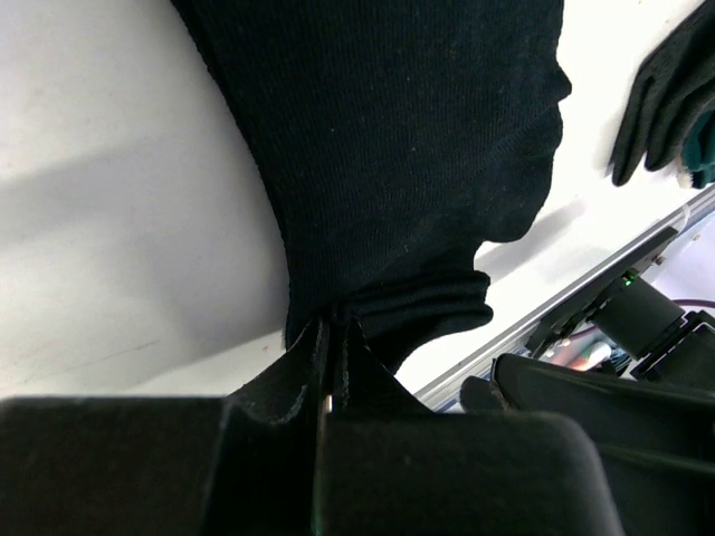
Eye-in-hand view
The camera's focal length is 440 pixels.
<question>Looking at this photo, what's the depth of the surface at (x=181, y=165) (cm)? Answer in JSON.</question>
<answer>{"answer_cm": 8.3}</answer>
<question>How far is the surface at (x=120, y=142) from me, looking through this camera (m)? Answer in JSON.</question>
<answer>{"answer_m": 0.074}</answer>
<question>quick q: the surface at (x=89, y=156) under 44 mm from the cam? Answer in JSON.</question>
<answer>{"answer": false}</answer>
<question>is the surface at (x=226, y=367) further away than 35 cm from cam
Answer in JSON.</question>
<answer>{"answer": false}</answer>
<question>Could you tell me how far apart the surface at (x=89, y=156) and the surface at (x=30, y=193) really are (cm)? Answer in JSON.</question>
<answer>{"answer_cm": 1.1}</answer>
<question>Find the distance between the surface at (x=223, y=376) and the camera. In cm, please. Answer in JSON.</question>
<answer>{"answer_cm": 14.5}</answer>
